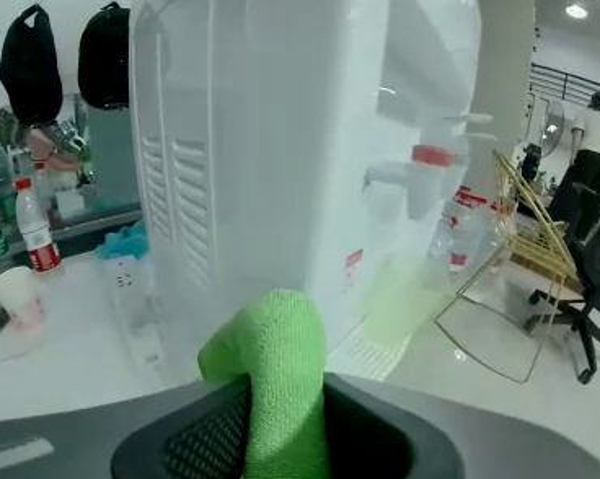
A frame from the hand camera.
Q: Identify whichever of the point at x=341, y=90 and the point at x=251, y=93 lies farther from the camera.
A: The point at x=251, y=93 is the more distant one.
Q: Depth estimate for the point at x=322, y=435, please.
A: 9 cm from the camera.
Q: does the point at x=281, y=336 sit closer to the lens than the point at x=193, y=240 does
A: Yes
